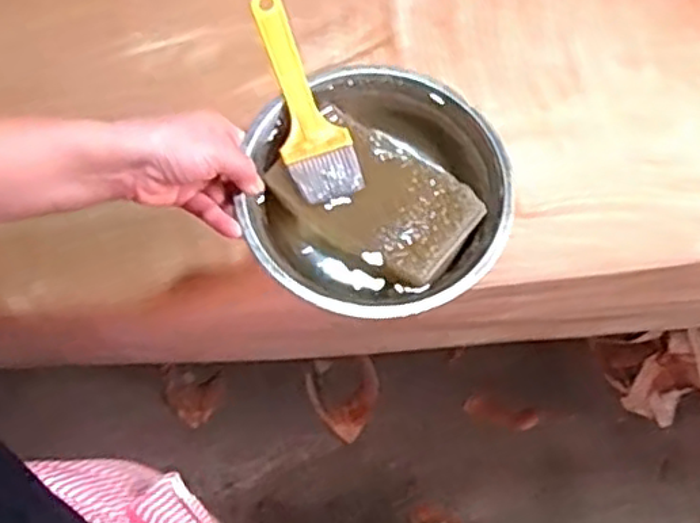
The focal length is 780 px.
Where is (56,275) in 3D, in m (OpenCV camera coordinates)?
(-0.267, 0.013, 0.706)

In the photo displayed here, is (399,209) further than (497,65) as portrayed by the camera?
No

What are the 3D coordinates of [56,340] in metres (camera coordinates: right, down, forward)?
(-0.301, 0.081, 0.794)

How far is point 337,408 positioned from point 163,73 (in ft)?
2.568

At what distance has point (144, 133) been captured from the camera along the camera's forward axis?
0.474 metres

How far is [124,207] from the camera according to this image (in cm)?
71.9

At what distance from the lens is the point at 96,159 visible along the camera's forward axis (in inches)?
18.24

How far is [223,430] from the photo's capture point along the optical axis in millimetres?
1380

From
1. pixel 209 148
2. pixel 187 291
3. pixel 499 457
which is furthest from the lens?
pixel 499 457

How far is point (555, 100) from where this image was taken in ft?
2.414

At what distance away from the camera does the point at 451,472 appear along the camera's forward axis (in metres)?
1.368

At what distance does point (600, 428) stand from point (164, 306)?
3.129 feet

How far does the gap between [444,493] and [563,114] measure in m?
0.826

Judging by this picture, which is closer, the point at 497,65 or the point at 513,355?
the point at 497,65

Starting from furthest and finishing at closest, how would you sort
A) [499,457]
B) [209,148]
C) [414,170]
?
[499,457], [414,170], [209,148]

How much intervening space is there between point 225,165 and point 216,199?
0.037m

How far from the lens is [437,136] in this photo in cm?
58.9

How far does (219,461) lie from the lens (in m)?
1.367

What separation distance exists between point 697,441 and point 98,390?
1.067 meters

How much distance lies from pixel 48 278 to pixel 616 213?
1.709 feet

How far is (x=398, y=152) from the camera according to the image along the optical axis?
0.554 m

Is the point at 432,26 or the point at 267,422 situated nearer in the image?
the point at 432,26

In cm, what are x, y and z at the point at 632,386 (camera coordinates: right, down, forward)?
(51.4, 22.8, 141.1)
